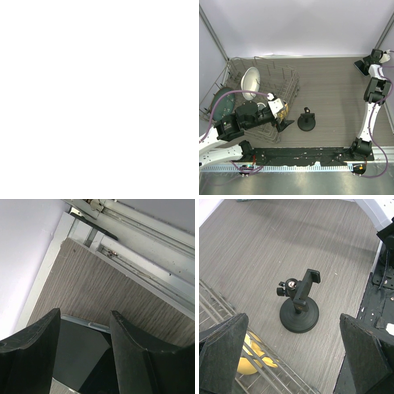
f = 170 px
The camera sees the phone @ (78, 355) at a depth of 17.4 cm.
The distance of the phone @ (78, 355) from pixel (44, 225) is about 15.4 cm.
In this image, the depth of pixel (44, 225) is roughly 20.2 cm.
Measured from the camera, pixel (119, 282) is 16.2 cm away.
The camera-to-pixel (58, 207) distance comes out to 20.0 cm.
